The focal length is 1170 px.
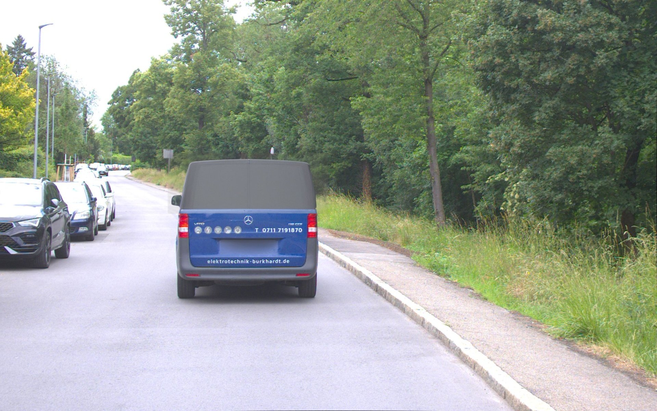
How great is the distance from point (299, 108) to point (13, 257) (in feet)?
179

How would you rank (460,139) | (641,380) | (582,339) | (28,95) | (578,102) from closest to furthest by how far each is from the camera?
(641,380)
(582,339)
(578,102)
(460,139)
(28,95)

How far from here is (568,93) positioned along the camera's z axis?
74.8 ft

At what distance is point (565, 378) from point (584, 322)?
335 cm

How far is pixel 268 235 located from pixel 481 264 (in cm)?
674

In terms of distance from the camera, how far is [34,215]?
66.9 feet

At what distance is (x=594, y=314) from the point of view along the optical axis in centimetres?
1156

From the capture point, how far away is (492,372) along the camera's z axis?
8.73 m

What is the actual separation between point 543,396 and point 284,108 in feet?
226

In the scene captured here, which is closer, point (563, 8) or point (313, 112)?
point (563, 8)

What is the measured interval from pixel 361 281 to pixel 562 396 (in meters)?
10.6

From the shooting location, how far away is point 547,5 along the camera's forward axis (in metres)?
22.0

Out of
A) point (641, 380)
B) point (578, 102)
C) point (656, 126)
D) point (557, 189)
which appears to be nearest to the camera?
point (641, 380)

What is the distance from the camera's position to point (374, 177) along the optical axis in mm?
68215

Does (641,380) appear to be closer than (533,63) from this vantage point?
Yes

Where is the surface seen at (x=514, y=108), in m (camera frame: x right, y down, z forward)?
(3.59, -1.77, 22.39)

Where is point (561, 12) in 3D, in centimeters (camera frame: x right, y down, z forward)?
(418, -334, 2084)

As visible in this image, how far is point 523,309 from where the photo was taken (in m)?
14.1

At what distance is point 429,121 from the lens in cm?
3739

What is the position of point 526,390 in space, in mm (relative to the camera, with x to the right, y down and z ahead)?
(1295, 1219, 7602)

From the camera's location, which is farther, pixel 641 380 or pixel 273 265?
pixel 273 265

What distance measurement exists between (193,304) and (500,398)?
6.31 metres

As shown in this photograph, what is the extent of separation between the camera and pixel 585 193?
2078cm
